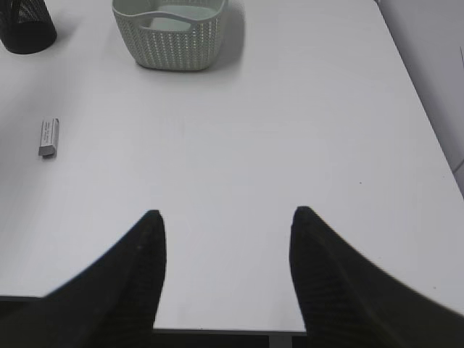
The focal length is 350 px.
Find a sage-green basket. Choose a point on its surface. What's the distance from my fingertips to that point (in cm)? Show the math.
Where the fingertips would meet: pixel (230, 235), depth ≈ 12.1 cm
Sage-green basket: pixel (170, 32), depth ≈ 45.6 cm
Forward = object depth − fingertip depth = 45.6 − 12.1 = 33.5 cm
Right of the fingertips ≈ -7.9 cm
Down from the fingertips ≈ -18.9 cm
Total distance = √(forward² + right² + down²) = √(33.5² + (-7.9)² + (-18.9)²) = 39.3 cm
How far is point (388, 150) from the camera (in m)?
0.434
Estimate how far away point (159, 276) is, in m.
0.110
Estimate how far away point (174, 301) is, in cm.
31.9
